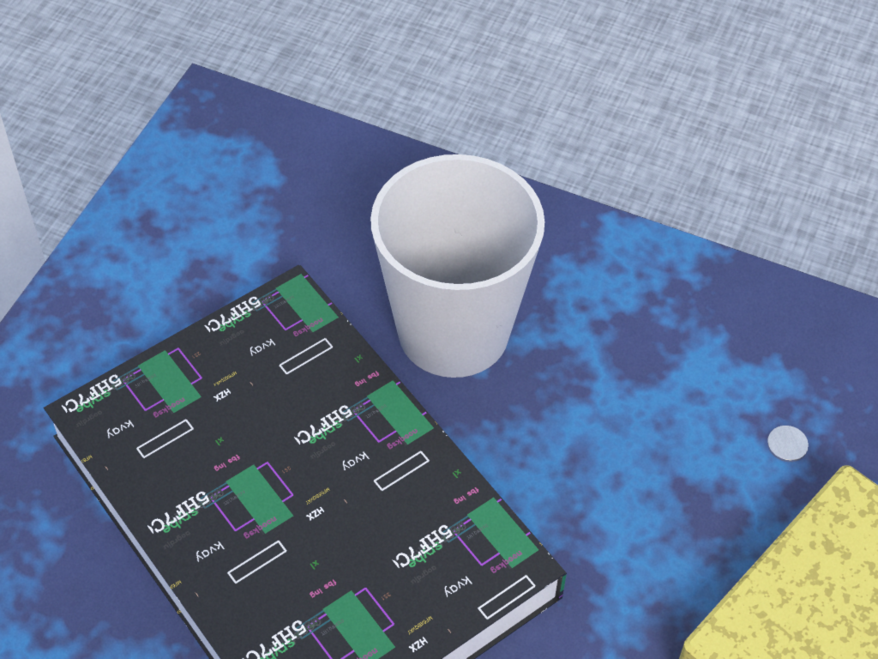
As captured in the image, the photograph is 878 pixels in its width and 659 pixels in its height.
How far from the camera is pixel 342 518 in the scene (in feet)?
2.175

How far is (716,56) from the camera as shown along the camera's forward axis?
1749 mm

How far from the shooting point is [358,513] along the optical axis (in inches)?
26.16

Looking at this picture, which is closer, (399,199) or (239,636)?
(239,636)

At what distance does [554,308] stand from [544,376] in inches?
1.53

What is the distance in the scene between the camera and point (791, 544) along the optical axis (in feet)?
2.114

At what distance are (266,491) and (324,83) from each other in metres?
1.100

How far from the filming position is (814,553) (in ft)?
2.107

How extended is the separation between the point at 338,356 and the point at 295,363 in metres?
0.019

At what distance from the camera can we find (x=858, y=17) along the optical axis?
1787 mm

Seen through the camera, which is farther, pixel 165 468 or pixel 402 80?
pixel 402 80

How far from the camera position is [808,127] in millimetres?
1691

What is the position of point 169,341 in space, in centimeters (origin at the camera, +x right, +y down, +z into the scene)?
(-12.0, 0.6, 71.3)

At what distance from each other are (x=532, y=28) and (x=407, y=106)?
180 mm

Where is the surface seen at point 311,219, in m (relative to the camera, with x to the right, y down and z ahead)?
(-0.062, -0.054, 0.785)

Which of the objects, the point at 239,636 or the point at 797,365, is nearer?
the point at 239,636

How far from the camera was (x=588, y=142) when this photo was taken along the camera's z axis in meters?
1.675
